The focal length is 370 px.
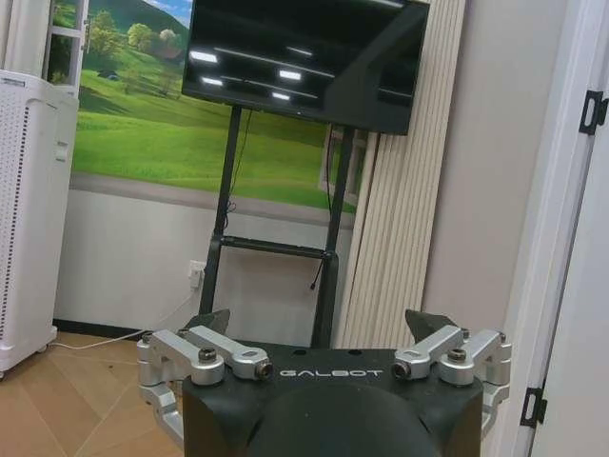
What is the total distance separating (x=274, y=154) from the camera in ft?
5.874

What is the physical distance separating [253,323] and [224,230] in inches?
19.05

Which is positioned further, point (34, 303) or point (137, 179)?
point (137, 179)

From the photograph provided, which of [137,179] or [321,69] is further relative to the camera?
[137,179]

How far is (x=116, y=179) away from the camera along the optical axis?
1745 millimetres

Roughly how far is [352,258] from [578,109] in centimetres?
99.1

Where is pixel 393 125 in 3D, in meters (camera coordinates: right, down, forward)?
(0.406, -0.455, 1.600)

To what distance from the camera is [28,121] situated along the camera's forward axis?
3.980 feet

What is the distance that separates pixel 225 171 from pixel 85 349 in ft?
3.287

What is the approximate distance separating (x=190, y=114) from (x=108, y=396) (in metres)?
1.230

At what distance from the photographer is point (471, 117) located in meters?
1.591

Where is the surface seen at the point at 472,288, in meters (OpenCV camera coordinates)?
(0.660, 0.219, 1.412)

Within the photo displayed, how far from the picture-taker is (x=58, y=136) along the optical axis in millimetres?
1370

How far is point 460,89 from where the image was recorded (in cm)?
171.5

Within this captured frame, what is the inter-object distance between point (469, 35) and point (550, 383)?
1478 mm

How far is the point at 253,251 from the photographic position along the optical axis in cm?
182.3

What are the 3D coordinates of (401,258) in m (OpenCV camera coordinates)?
(0.474, 0.129, 1.733)

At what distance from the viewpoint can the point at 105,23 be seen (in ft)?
5.513

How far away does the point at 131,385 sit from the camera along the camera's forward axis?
4.522ft

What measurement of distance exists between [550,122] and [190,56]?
1.293 metres
